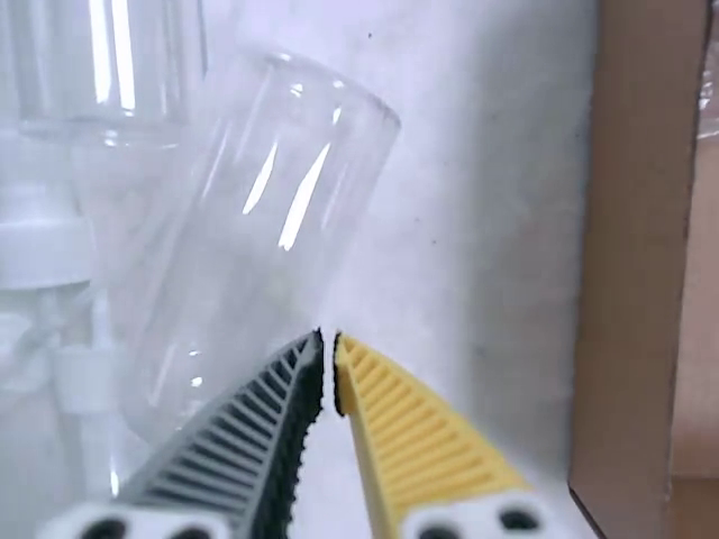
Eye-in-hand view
The depth of pixel x=353, y=329 is fifteen centimetres.
The camera's distance to pixel x=126, y=108 comes out to fourteen centimetres.
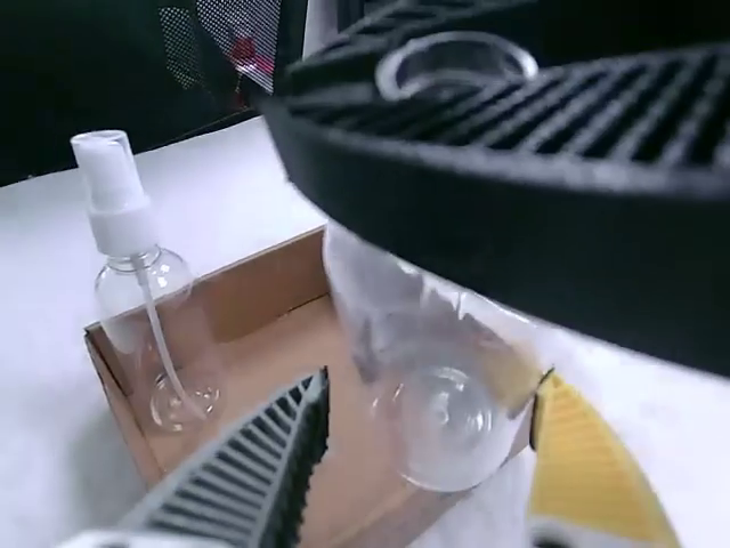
The depth of pixel x=256, y=267 is twenty-nine centimetres.
The camera's distance to pixel x=139, y=305 comes out to twenty centimetres.
